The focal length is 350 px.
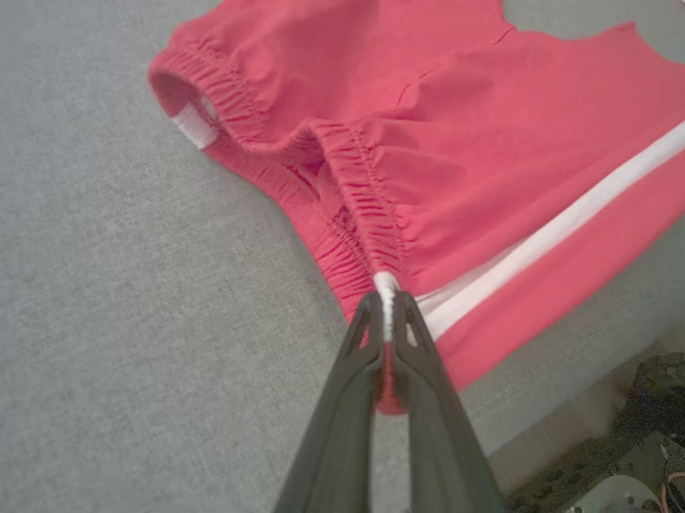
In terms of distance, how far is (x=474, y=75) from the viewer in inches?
8.06

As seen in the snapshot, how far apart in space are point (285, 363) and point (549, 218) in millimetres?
132

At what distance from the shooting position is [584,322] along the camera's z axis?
0.605 feet

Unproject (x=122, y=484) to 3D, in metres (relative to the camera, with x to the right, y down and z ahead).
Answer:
(-0.090, 0.093, 0.145)

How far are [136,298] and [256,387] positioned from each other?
6.8cm

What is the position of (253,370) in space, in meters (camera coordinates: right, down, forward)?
(-0.040, 0.052, 0.161)

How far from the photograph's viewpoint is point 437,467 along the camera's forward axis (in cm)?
5.5

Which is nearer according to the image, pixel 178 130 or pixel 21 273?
pixel 21 273

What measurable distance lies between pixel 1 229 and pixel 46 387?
0.265 feet

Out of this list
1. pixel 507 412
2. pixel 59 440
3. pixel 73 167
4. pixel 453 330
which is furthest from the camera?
pixel 73 167

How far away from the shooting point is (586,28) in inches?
10.08

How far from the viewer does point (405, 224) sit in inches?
5.08

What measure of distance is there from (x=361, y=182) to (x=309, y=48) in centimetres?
10.1

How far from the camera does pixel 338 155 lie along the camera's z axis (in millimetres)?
130

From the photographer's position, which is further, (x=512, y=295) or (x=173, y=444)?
(x=173, y=444)

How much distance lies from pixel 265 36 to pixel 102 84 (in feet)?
0.370

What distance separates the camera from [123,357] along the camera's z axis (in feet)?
0.523

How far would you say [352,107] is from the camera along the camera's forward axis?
7.75 inches

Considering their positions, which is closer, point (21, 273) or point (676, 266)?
point (21, 273)

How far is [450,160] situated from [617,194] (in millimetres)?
70

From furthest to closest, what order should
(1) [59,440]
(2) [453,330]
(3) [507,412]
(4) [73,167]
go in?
(4) [73,167] → (3) [507,412] → (1) [59,440] → (2) [453,330]

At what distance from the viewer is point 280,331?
167 mm

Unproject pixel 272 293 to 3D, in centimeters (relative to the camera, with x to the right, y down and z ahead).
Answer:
(-3.3, 1.8, 17.2)
